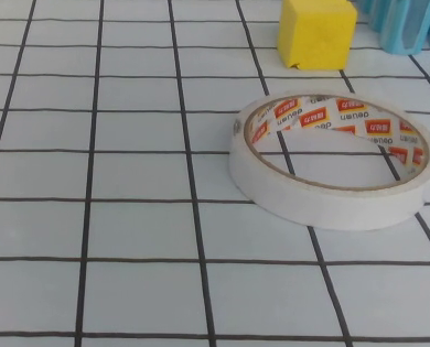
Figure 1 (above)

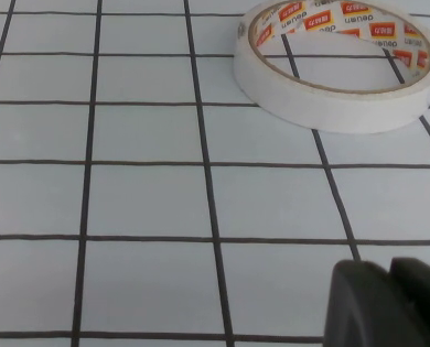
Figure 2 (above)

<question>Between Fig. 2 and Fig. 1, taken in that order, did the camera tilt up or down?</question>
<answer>up</answer>
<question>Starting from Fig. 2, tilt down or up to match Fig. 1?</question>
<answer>up</answer>
